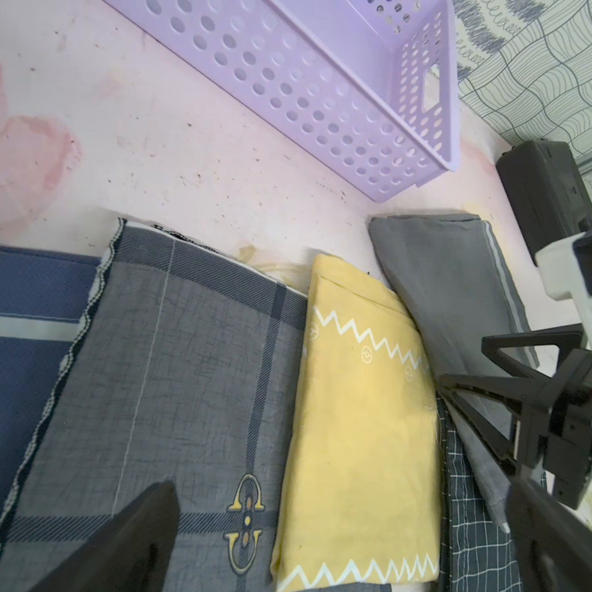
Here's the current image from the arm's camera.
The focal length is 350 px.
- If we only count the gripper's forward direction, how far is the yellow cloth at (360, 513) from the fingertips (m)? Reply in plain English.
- That'd be 0.078 meters.
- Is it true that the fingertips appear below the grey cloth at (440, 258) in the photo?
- Yes.
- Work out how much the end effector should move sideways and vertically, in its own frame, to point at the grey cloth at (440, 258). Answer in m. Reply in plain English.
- It's 0.099 meters right and 0.035 meters down.
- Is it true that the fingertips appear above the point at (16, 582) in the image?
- Yes.
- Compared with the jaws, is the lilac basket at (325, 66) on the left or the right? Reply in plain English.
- left
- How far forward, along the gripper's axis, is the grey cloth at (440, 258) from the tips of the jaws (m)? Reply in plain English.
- 0.278 meters along the approach axis.
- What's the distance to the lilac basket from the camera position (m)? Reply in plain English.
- The camera is 0.230 meters from the lilac basket.
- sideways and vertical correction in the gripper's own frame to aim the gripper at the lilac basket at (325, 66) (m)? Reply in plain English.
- Shift 0.012 meters left and 0.115 meters up.
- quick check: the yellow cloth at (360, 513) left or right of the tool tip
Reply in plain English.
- right
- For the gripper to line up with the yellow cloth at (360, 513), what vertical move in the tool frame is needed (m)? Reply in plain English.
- Around 0.121 meters down, I think.
